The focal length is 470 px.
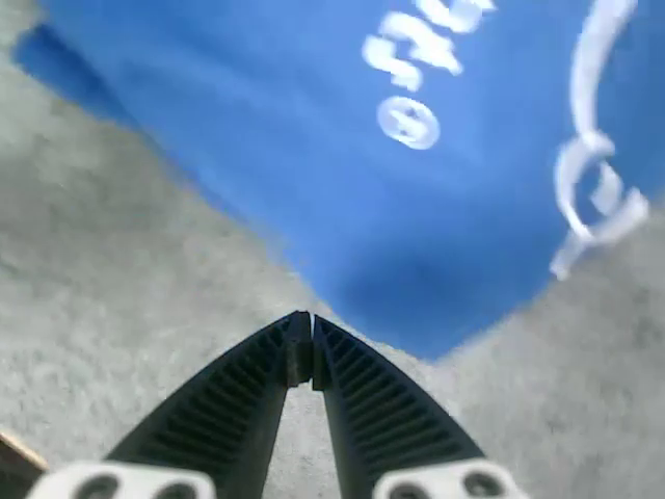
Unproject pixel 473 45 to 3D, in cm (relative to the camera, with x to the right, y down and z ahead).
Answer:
(4.1, -6.4, 14.7)

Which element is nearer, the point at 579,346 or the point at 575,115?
the point at 575,115

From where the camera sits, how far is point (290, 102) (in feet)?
0.506

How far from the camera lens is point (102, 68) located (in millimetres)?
151

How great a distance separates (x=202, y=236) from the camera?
6.78 inches

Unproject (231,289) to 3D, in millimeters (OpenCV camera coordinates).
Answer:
(-43, 15, 181)

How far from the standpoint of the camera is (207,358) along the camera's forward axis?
193 mm

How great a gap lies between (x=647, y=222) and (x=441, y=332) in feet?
0.277

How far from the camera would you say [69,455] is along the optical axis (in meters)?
0.212

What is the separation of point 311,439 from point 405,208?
0.372ft

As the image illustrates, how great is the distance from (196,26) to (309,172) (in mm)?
56

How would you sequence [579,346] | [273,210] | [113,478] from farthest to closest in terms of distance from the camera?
1. [579,346]
2. [273,210]
3. [113,478]

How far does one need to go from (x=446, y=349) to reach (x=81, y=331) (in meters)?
0.146

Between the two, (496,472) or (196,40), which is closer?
(496,472)

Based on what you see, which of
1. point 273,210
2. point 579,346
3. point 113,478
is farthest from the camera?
point 579,346

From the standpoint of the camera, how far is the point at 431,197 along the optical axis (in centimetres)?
16.6

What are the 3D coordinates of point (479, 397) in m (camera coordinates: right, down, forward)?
(0.058, 0.063, 0.200)

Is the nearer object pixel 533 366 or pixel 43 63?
pixel 43 63

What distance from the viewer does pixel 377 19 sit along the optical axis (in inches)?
5.70

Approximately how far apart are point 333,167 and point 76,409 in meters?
0.153

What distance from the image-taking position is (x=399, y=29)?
0.146 meters

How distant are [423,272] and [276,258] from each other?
0.056 metres

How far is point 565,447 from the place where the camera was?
8.26 inches
